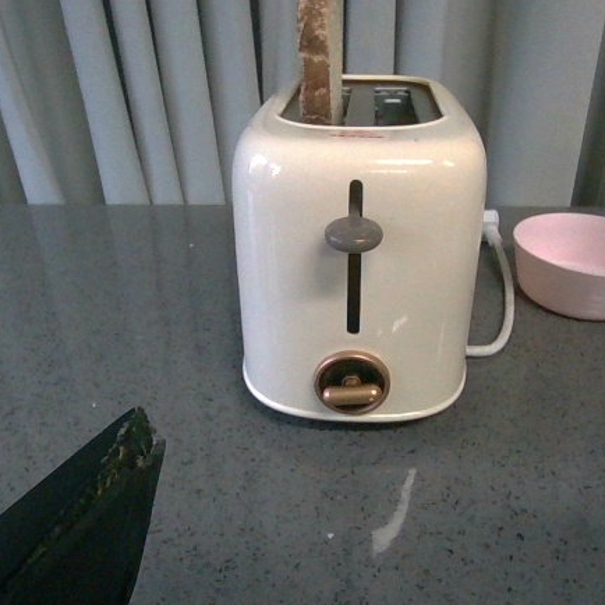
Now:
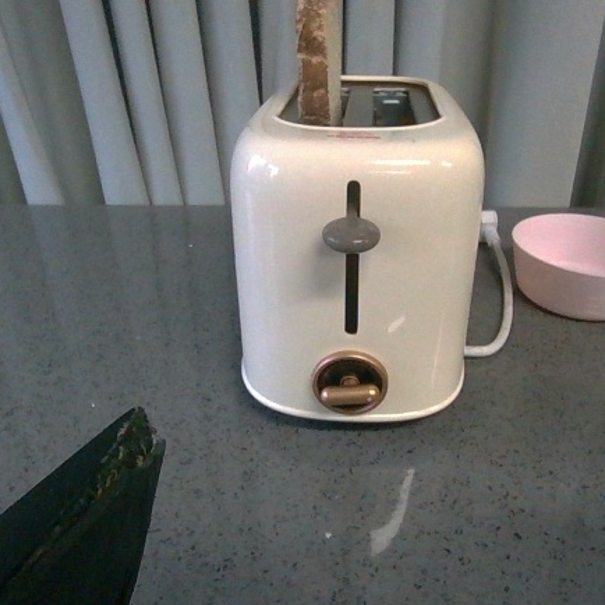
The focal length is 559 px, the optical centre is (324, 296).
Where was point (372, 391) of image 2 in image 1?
[374, 391]
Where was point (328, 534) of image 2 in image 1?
[330, 535]
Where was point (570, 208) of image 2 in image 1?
[571, 207]
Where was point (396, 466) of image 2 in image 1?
[398, 466]
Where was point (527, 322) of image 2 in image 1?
[529, 322]
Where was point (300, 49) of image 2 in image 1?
[301, 48]
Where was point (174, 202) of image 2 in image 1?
[175, 202]
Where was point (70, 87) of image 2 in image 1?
[70, 86]
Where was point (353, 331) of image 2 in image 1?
[355, 331]
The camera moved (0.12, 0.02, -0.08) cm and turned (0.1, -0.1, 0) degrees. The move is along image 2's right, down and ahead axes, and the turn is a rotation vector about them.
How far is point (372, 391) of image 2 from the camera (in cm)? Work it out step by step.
Same point in image 1: (374, 391)
Lens distortion: small
Corrected for the turn = (374, 391) rotated by (-0.1, 0.1, 0) degrees = (375, 392)
Disparity in x = 375 − 372 = 3 px, too small to triangulate
Depth ≈ 27.8 cm
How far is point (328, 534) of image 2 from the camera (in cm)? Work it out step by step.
Same point in image 1: (330, 535)
Lens distortion: small
Corrected for the turn = (330, 535) rotated by (-0.1, 0.1, 0) degrees = (331, 536)
Disparity in x = 331 − 328 = 3 px, too small to triangulate
Depth ≈ 25.8 cm
